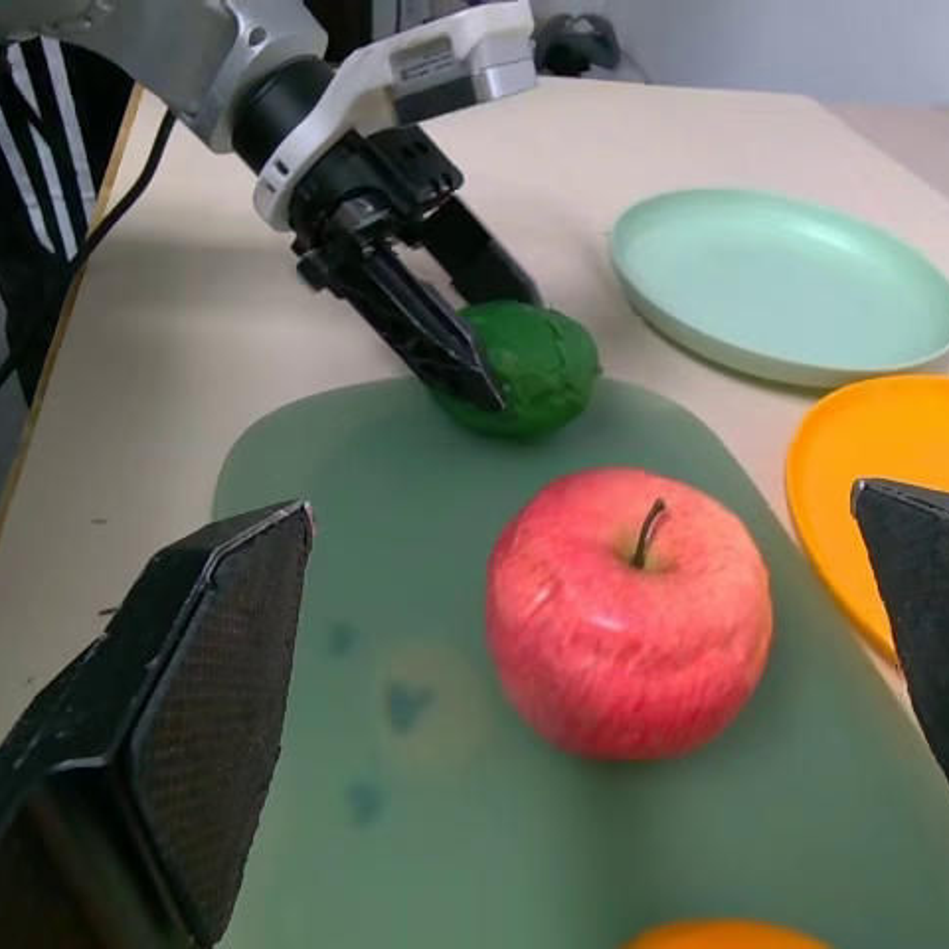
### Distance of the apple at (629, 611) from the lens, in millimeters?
181 mm from the camera.

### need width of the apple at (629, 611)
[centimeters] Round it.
Maybe 7 cm.

